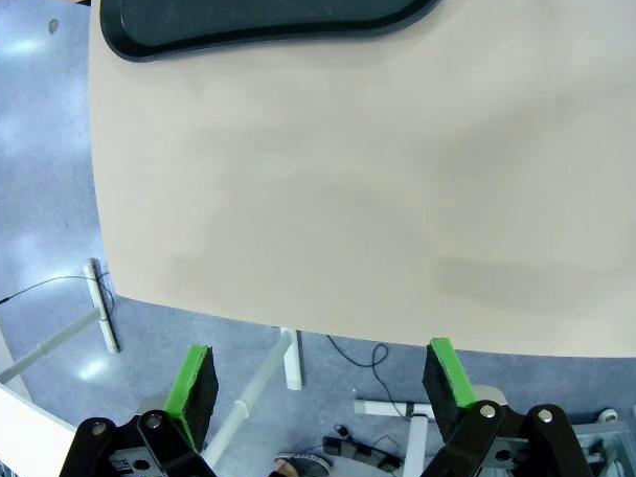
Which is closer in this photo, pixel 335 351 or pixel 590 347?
pixel 590 347

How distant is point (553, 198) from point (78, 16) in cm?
177.7

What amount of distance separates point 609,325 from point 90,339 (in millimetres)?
2120

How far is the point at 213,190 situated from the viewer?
269 mm

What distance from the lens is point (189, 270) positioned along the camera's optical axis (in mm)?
297

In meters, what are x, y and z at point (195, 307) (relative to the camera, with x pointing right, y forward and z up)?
(-0.104, 0.307, -0.058)

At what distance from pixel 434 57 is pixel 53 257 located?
201.4 centimetres

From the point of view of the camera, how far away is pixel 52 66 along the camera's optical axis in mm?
1287

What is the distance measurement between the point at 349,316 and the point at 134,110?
0.765 feet

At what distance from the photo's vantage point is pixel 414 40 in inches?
7.93

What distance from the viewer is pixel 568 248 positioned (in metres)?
0.209

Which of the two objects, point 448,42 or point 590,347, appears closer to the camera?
point 448,42

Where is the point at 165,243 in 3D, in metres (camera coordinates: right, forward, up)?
(-0.126, 0.296, -0.003)

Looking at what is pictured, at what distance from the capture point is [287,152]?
0.804 feet

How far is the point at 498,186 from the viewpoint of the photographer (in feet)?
0.700

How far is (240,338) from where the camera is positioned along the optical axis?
4.608 ft

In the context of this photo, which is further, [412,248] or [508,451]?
[412,248]
